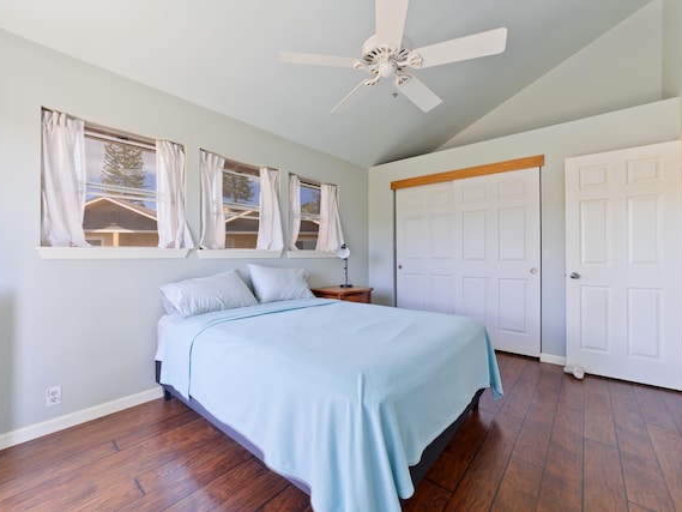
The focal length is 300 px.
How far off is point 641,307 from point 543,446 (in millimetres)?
1783

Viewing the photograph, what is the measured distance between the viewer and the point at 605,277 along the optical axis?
2.66m

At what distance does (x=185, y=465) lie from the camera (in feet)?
5.36

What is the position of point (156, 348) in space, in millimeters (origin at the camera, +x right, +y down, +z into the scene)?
(-1458, 733, 2427)

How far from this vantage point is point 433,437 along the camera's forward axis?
132 centimetres

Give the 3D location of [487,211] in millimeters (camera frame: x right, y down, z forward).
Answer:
(1724, -519, 3466)

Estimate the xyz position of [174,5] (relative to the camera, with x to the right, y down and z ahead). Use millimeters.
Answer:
(-1052, -1588, 1937)

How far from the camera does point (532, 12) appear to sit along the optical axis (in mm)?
2647

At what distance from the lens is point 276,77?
260 cm

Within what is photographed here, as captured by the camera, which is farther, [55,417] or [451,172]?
[451,172]

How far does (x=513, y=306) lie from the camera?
330 cm

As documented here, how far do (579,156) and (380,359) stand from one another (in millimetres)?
2982

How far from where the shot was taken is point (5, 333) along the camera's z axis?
1.83 metres

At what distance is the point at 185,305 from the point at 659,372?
3863 millimetres

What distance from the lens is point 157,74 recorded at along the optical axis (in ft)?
7.60

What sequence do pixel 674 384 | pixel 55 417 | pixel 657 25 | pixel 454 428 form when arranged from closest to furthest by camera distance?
1. pixel 454 428
2. pixel 55 417
3. pixel 674 384
4. pixel 657 25

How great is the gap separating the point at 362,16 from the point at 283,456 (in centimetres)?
284

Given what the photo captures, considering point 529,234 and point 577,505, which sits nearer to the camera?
point 577,505

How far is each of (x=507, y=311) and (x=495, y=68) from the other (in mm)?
2684

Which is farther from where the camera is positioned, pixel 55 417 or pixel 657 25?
pixel 657 25

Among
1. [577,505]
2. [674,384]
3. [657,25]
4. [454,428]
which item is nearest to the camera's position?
[577,505]

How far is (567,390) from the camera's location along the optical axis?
7.93 ft

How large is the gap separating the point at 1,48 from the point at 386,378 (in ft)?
9.31
